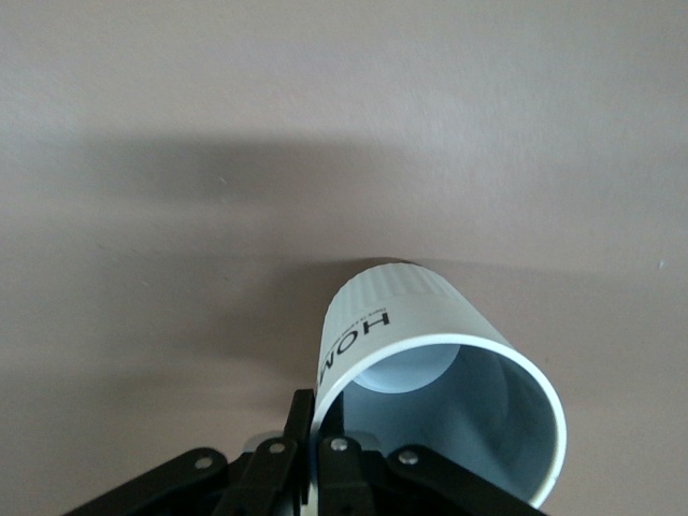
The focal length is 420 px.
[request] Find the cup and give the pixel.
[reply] [402, 321]
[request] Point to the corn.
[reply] not in the image
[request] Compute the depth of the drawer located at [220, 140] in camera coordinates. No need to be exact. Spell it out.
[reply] drawer not found
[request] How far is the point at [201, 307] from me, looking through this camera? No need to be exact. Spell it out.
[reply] nine inches
